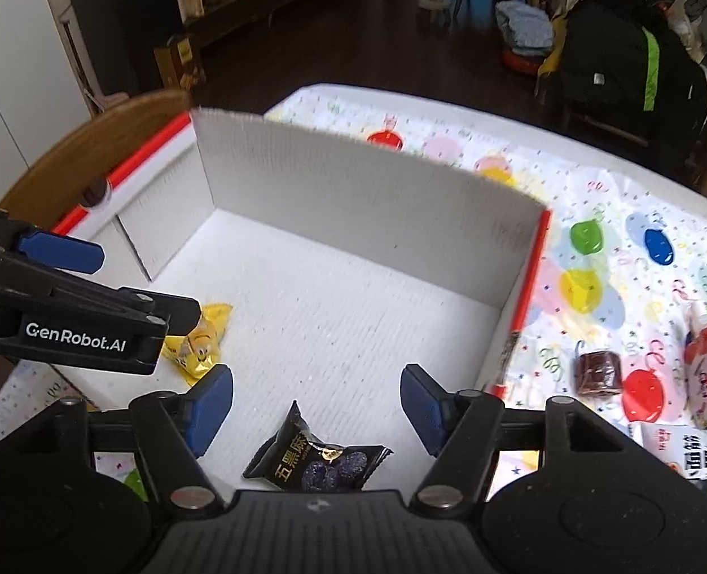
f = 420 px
The wrapped sweet located at (598, 373) is at a depth of 25.2 cm.
The flat packet located at (316, 463) is at a depth of 21.4 cm.
The table located at (604, 212) is at a depth of 37.1 cm.
Point (170, 246) is at a depth of 33.3 cm.
Point (323, 520) is at a depth of 5.2 cm.
Point (231, 89) is at a depth of 196.8 cm.
